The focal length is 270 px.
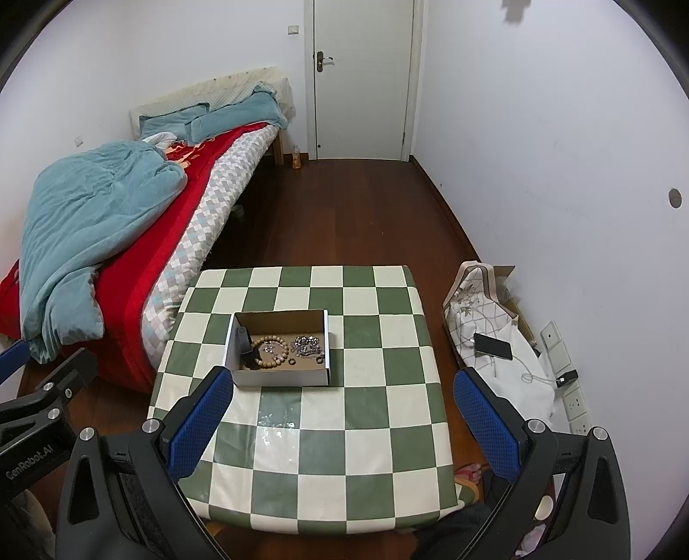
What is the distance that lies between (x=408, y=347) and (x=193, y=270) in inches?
24.06

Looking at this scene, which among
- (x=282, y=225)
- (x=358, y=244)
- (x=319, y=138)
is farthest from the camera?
(x=319, y=138)

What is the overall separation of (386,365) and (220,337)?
1.124 ft

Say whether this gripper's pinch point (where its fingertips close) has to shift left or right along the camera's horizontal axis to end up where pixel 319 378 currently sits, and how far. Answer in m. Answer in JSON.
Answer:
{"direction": "left", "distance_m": 0.040}

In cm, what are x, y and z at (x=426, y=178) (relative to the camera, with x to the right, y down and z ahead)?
(66.5, -90.9, 190.9)

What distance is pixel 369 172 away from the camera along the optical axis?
2.047m

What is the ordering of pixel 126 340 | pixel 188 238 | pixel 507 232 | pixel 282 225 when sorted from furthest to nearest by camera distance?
pixel 282 225
pixel 507 232
pixel 188 238
pixel 126 340

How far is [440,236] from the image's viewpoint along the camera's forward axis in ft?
4.891

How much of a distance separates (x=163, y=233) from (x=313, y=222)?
3.157 feet

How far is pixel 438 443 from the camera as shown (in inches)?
14.85

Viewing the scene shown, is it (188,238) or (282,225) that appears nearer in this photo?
(188,238)

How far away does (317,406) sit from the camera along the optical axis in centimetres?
42.5

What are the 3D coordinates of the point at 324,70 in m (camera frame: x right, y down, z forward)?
(-0.142, -1.768, 1.557)

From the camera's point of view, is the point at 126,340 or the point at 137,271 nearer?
the point at 126,340

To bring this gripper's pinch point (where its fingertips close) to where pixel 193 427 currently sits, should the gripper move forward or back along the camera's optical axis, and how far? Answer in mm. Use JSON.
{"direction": "back", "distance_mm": 58}

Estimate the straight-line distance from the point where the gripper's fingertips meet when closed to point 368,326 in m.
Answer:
0.412

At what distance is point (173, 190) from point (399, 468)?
1.077 metres

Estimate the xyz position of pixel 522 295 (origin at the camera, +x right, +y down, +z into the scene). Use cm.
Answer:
(71.2, 1.2, 88.2)

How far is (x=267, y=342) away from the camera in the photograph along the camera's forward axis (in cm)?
50.3

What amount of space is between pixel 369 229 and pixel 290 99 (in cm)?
136.5

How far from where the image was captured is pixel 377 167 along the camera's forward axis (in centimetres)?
211.5

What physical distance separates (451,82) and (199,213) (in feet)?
5.248

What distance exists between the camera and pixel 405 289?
1.982ft

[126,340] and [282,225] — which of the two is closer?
[126,340]

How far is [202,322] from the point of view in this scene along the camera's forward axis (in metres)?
0.532

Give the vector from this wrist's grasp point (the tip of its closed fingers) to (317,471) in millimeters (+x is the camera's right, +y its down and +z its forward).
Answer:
(-42, 246, 221)

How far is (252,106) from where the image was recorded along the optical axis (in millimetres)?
1545
